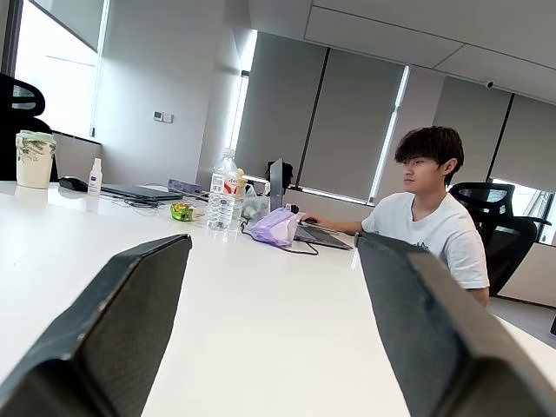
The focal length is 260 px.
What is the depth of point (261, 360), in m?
0.211
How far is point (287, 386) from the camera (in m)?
0.190
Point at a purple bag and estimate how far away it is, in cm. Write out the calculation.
Pixel: (274, 230)
Opposite edges: (260, 221), (295, 231)
Span in the image = sqrt((295 - 260)^2 + (231 - 221)^2) = 36 px
Physical span ≈ 9.7 cm
Distance from the camera = focal length * physical span / span in the image = 260 * 9.7 / 36 = 70.1 cm
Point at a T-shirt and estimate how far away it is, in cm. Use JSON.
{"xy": [446, 232], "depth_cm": 92.5}
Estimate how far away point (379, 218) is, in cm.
121.8
